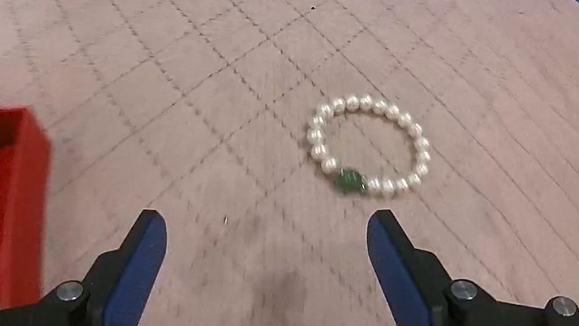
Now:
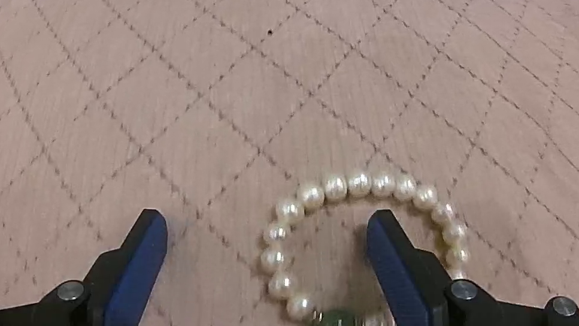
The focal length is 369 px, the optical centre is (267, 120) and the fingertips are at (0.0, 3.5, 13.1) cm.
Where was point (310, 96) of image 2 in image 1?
[337, 51]
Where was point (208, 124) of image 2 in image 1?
[273, 57]
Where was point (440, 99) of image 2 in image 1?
[418, 68]
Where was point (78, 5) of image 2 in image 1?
out of view
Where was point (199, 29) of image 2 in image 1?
out of view
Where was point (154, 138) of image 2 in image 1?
[238, 58]
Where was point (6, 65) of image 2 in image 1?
out of view
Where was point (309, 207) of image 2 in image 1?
[337, 111]
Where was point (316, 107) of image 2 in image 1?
[340, 58]
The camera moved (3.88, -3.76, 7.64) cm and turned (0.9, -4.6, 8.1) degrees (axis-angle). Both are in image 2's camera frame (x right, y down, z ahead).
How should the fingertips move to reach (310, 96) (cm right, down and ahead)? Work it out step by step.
Match in image 1: (337, 51)
Lens distortion: small
Without the rotation = (337, 51) rotated by (-0.9, 4.6, -8.1) degrees = (358, 44)
Parallax in y = 44 - 96 = -52 px
Pixels from centre = 44 - 120 = -76 px
Depth = (focal length · move down - pixels from centre · move ahead) / parallax = (369 · (-3.76) - (-76) · 7.64) / (-52) = (-1387.44 - (-580.64)) / (-52) = -806.8 / (-52) = 15.5 cm
Right of the camera = (x - centre x) · depth / focal length = (310 - 267) · 15.5 / 369 = 1.8 cm
Down from the camera = (y - centre y) · depth / focal length = (96 - 120) · 15.5 / 369 = -1.0 cm
Offset = (right, down, depth) - fingertips = (1.8, -1.0, 15.5) - (0.0, 3.5, 13.1) = (1.8, -4.5, 2.4) cm
Between the fingers? no
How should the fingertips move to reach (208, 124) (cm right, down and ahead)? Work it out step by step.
Match in image 1: (273, 57)
Lens distortion: small
Without the rotation = (273, 57) rotated by (-0.9, 4.6, -8.1) degrees = (294, 60)
Parallax in x = 294 - 208 = 86 px
Pixels from centre = 294 - 267 = 27 px
Depth = (focal length · move right - pixels from centre · move ahead) / parallax = (369 · 3.88 - 27 · 7.64) / 86 = (1431.72 - 206.28) / 86 = 1225.44 / 86 = 14.2 cm
Right of the camera = (x - centre x) · depth / focal length = (208 - 267) · 14.2 / 369 = -2.3 cm
Down from the camera = (y - centre y) · depth / focal length = (124 - 120) · 14.2 / 369 = 0.2 cm
Offset = (right, down, depth) - fingertips = (-2.3, 0.2, 14.2) - (0.0, 3.5, 13.1) = (-2.3, -3.3, 1.1) cm
Between the fingers? no
